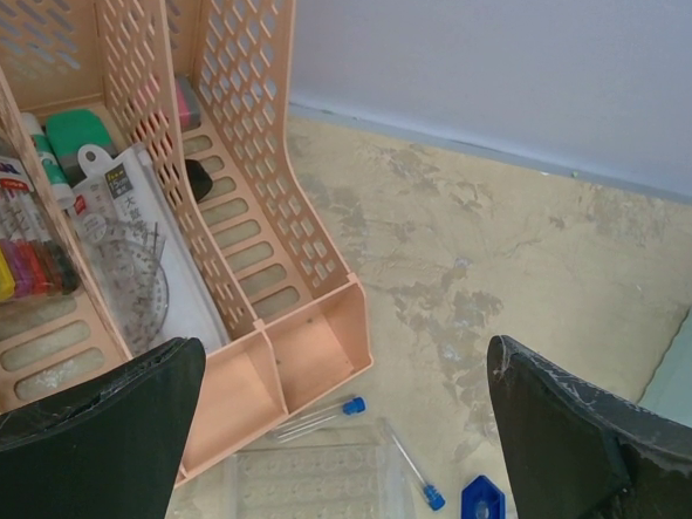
camera distance the spot at pixel [676, 408] minus the spot at pixel [141, 20] (mm) ... 161
camera distance the spot at pixel [327, 217] minus the spot at pixel [144, 46] (mm) ... 189
camera distance the spot at pixel [20, 234] minus the spot at pixel [9, 466] (mm) ... 294
depth of the spot at pixel [641, 93] (mm) ... 538
